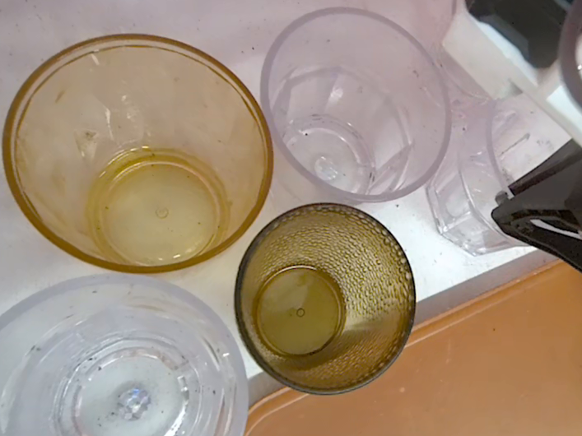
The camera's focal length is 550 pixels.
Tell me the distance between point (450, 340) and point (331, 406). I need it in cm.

7.6 cm

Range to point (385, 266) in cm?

25.0 cm

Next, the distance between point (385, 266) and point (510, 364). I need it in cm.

12.5 cm

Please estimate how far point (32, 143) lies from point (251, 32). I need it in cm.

14.9 cm

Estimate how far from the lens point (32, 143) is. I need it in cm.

22.8 cm

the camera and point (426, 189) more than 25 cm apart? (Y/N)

Y

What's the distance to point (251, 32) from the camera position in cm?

33.9 cm

